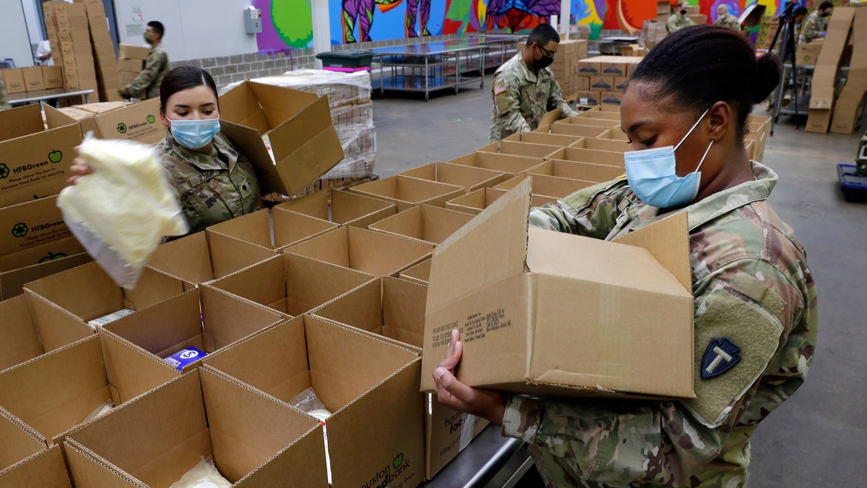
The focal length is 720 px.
* **d(the blue surgical mask at column 662, row 175, the cardboard box with barcode at column 549, row 301):** 0.327 meters
* **the camouflage uniform jacket at column 729, row 308 depth value:** 0.866 meters
* **the cardboard box with barcode at column 549, row 301 observed depth:** 0.861 meters
* **true distance the camouflage uniform jacket at column 729, row 308 to the surface at column 590, row 327:** 0.168 meters
